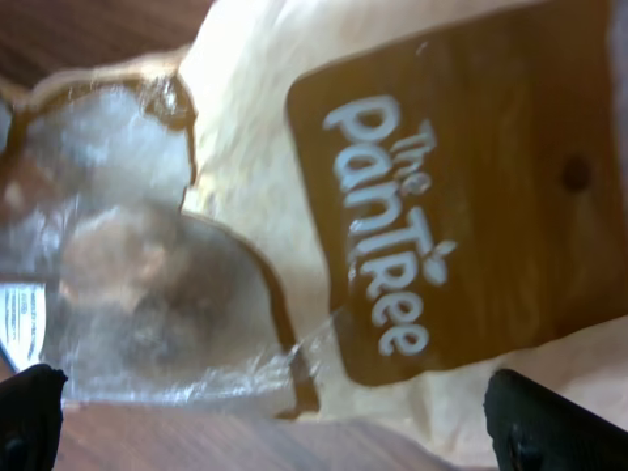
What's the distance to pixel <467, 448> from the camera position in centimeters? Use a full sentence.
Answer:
The z-distance from the camera to pixel <467, 448> is 12.8 centimetres.
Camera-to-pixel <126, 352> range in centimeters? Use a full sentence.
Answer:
In camera coordinates, pixel <126, 352> has a depth of 14.0 centimetres.
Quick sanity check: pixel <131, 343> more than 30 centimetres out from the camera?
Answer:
No
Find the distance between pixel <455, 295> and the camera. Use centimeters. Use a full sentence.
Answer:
From where the picture was taken, pixel <455, 295> is about 11.6 centimetres away.
